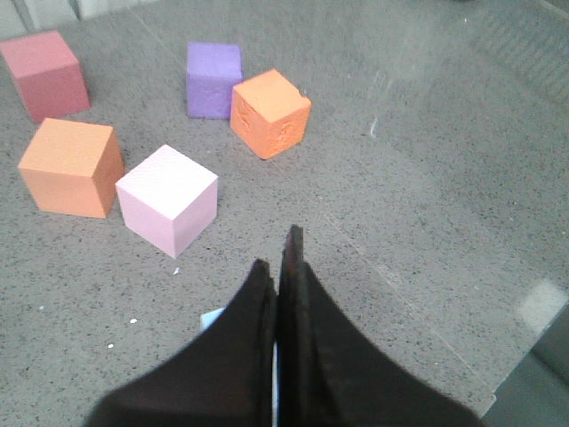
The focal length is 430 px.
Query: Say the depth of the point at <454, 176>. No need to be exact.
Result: Around 51 centimeters.
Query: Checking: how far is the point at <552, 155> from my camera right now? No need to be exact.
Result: Around 56 centimeters.
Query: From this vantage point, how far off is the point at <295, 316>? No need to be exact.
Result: Around 9 centimeters.
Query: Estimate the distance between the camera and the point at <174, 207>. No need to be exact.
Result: Around 35 centimeters.
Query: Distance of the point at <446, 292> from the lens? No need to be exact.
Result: Around 41 centimeters.
